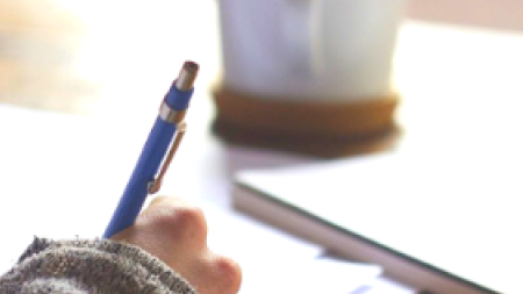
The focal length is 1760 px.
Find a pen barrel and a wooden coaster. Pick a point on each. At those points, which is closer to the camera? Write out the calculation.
Pen barrel: pixel (142, 177), depth ≈ 65.9 cm
Wooden coaster: pixel (306, 124), depth ≈ 94.5 cm
Comparison: 65.9 < 94.5
Closer: pen barrel
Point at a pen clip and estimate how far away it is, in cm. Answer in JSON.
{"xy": [167, 160], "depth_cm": 66.5}
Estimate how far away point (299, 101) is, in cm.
94.7
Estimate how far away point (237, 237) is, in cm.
79.7
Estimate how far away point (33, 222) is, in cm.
80.1
